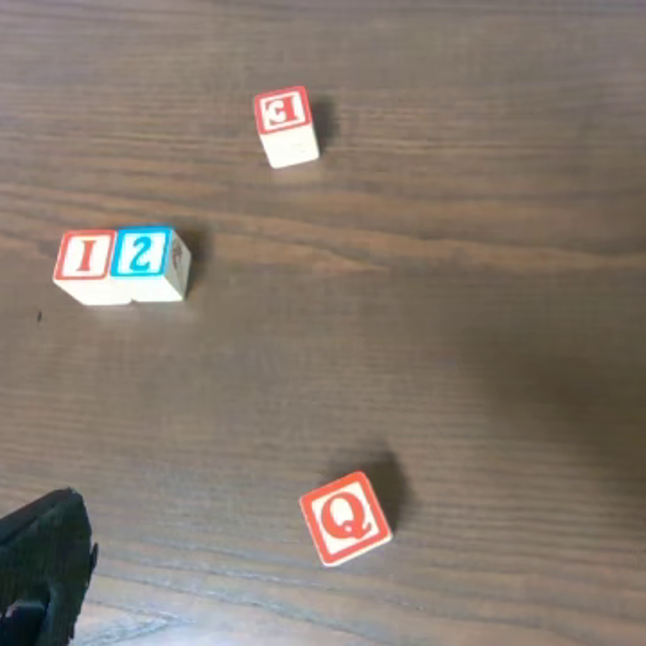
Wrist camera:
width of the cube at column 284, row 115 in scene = 31 mm
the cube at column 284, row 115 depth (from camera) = 325 mm
